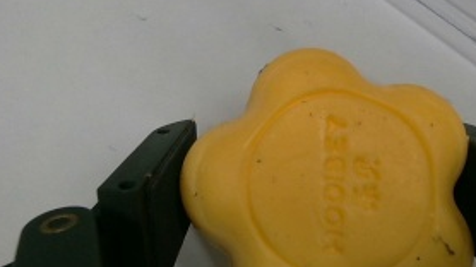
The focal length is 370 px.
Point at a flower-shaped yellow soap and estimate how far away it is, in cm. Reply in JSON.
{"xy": [319, 178], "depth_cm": 6.6}
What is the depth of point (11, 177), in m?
0.108
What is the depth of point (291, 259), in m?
0.065
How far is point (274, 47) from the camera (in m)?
0.124
